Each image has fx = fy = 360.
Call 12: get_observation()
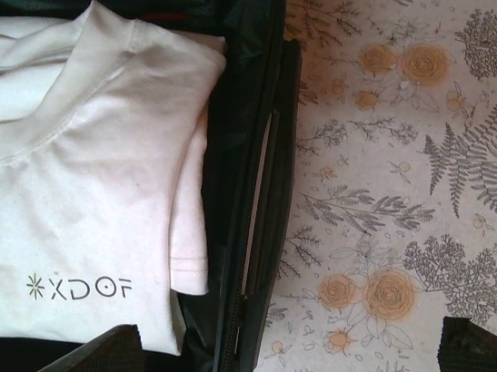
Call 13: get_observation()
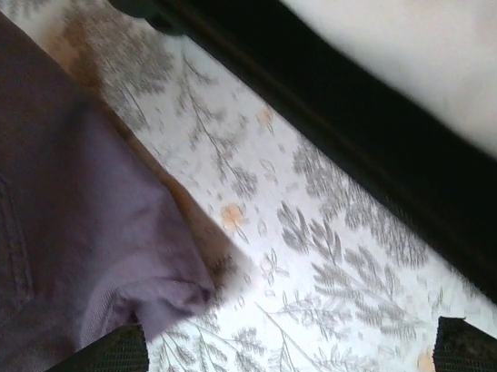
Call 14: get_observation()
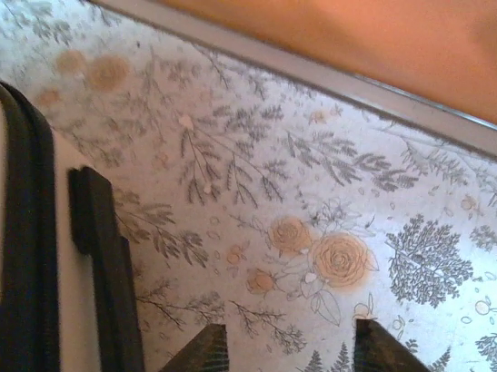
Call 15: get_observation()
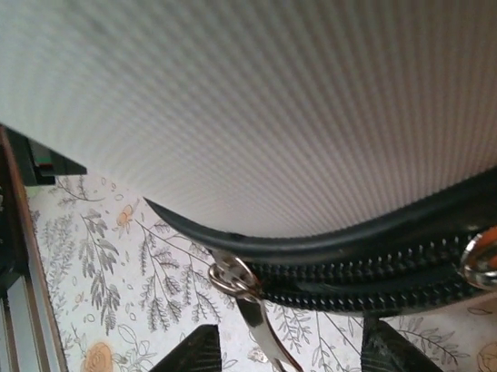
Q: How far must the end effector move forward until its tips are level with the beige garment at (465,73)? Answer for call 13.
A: Roughly 0.065 meters ahead of the tips.
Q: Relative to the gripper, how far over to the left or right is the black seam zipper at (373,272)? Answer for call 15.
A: 0.015 meters to the right, roughly.
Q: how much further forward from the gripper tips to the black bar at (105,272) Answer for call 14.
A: About 0.073 meters.
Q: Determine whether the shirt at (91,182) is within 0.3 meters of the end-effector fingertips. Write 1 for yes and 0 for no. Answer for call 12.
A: 1
